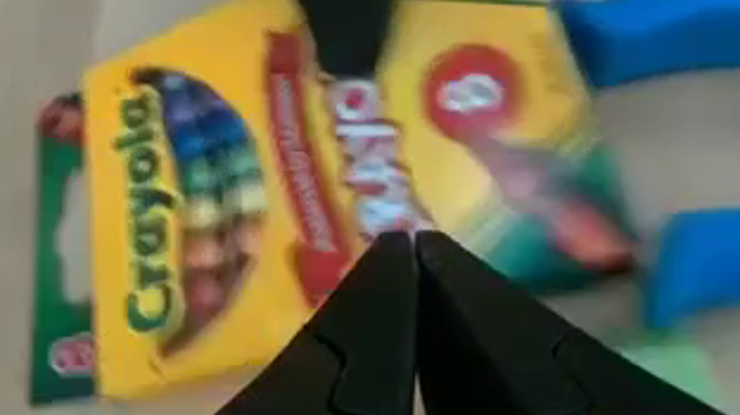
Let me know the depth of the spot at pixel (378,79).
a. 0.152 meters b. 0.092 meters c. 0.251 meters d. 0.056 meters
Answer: a
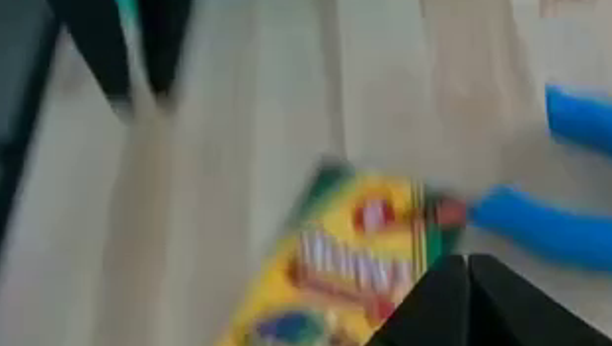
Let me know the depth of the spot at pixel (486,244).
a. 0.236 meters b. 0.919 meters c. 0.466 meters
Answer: a
